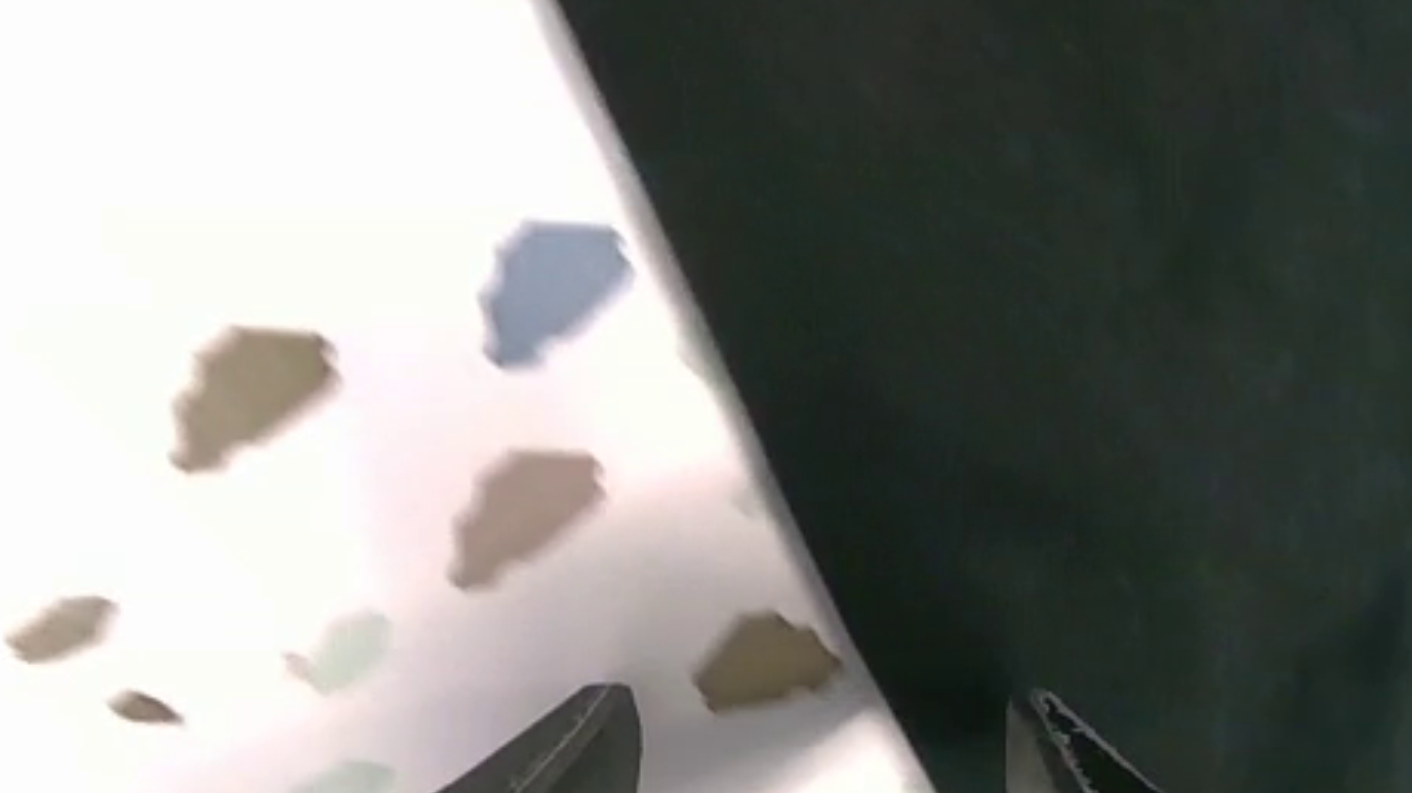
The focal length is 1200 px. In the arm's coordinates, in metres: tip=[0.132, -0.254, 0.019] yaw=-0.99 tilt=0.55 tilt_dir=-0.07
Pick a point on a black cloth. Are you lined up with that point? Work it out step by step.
Black cloth: at (1250, 207)
Going straight down, the gripper lands at: (789, 661)
Gap right in the picture: about 0.061 m
Gap up in the picture: about 0.057 m
Picture right, in the arm's axes = (cos(yaw), sin(yaw)) = (cos(-0.99), sin(-0.99)) = (0.549, -0.836)
Picture up, in the arm's axes = (-sin(yaw), cos(yaw)) = (0.836, 0.549)
Move = gap right * picture right + gap up * picture up = 0.061 * (0.549, -0.836) + 0.057 * (0.836, 0.549) = (0.081, -0.020) m
Goal = tip + move = (0.132, -0.254) + (0.081, -0.020) = (0.213, -0.274) m
Distance to move = sqrt(0.081^2 + (-0.020)^2) = 0.083 m
Lined up (within 0.02 m)? 0.083 >= 0.02, so no
